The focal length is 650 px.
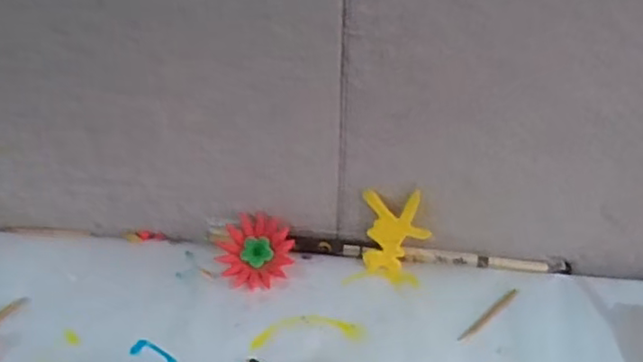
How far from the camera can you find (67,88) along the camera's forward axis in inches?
14.67

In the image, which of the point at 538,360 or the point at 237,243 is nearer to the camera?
the point at 538,360

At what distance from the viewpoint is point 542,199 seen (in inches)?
15.22

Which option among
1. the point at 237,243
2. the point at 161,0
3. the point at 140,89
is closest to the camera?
the point at 161,0

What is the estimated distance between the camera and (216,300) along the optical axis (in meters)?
0.398

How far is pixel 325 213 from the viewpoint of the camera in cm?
41.7

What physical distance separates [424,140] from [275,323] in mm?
138

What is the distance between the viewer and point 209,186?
0.409 meters

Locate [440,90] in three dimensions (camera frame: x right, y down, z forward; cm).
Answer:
(6.4, -4.8, 34.9)

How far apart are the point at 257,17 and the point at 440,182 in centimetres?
14.6

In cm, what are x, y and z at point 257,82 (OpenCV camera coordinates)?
(-3.5, -5.4, 35.5)

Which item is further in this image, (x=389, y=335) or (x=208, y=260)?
(x=208, y=260)

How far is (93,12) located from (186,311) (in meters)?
0.178

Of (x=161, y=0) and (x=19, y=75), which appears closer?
(x=161, y=0)

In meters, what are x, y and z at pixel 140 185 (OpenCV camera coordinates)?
(-0.113, 0.003, 0.409)

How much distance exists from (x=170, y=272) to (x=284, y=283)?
74 mm

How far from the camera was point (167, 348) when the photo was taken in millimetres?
374

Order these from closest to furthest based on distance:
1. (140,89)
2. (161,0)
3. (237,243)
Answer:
1. (161,0)
2. (140,89)
3. (237,243)

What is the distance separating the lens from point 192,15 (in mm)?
334

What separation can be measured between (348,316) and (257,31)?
0.172 m

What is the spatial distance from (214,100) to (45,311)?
0.168 m

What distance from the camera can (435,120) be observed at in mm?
363

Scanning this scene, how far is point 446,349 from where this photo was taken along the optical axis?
371 millimetres
